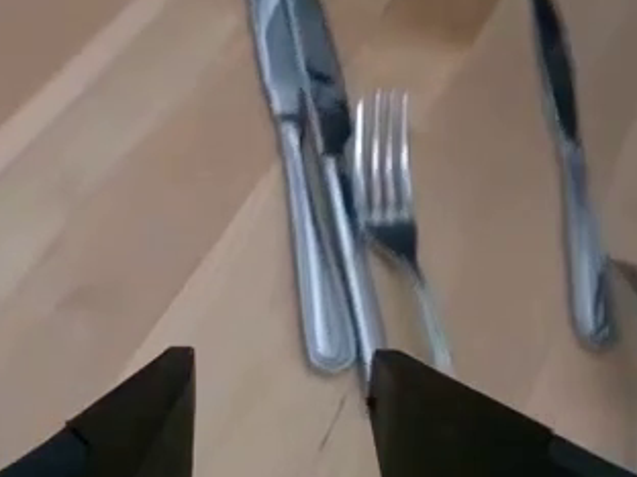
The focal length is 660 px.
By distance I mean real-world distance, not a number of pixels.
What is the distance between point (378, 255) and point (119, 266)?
0.354 feet

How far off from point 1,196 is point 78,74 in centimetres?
6.5

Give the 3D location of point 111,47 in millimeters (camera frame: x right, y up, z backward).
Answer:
(-89, 82, -275)

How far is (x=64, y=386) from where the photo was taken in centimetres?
21.1

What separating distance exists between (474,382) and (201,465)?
117mm

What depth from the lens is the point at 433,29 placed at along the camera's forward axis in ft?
1.161

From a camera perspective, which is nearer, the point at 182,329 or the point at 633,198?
the point at 182,329

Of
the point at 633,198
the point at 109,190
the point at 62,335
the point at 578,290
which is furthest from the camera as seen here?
the point at 633,198

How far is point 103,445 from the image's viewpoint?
0.067 meters

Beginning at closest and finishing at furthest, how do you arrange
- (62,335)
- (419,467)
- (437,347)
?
(419,467)
(62,335)
(437,347)

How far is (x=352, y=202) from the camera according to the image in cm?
28.7

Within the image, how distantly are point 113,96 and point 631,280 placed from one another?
0.242 meters

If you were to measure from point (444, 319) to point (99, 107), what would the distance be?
0.544 feet

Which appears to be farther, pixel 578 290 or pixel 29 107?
pixel 578 290

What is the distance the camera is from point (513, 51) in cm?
36.9

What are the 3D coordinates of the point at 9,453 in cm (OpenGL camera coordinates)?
(-9.9, -6.9, -19.6)

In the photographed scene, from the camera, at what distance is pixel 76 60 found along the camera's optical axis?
0.266 m

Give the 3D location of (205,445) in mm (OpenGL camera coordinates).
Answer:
(-39, -72, -223)

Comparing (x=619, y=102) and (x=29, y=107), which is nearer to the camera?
(x=29, y=107)

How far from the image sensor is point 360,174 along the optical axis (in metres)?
0.295

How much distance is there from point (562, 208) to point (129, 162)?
20.3 centimetres

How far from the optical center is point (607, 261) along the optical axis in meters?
0.328

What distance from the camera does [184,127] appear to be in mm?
273
